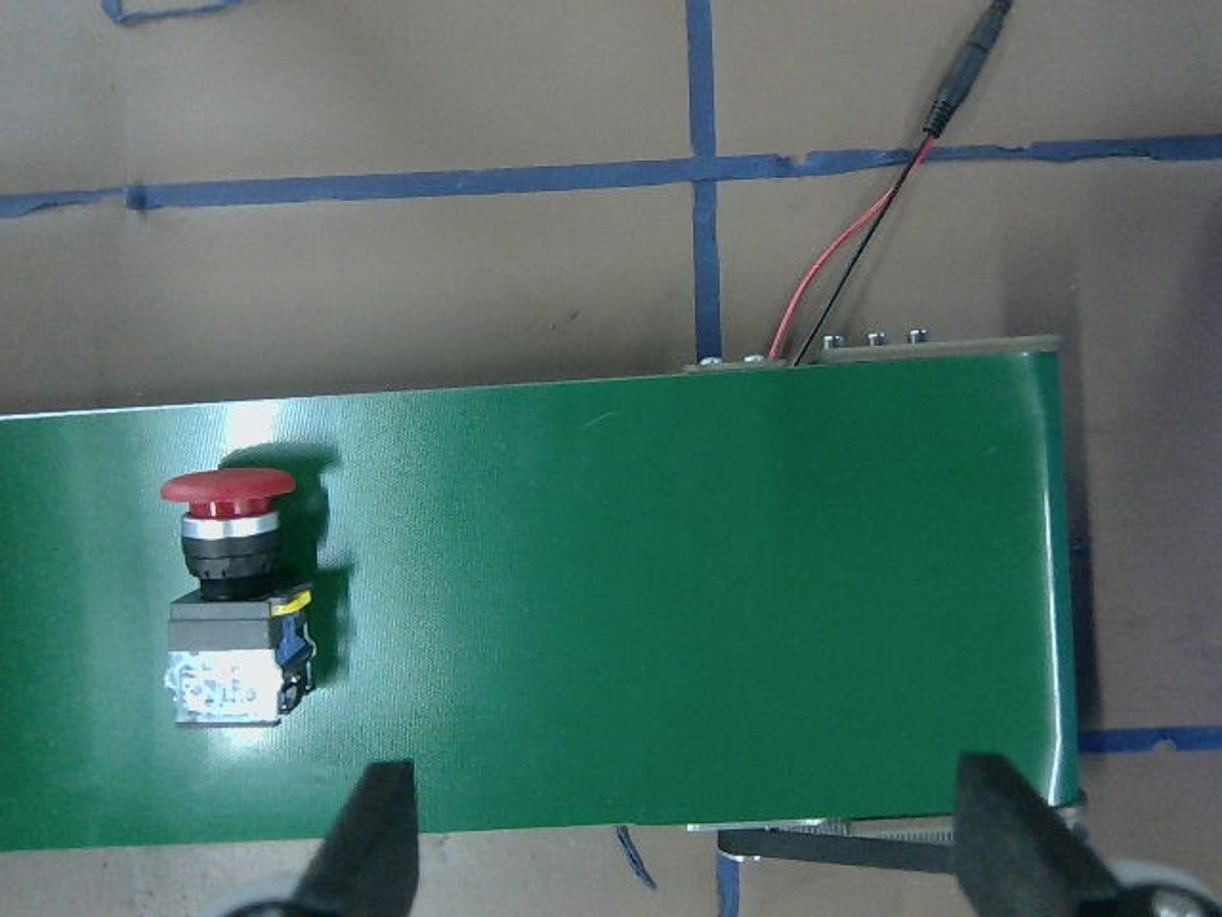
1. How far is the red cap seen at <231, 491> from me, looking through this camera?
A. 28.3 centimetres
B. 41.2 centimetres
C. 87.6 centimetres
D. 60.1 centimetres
A
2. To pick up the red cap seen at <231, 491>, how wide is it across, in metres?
0.017 metres
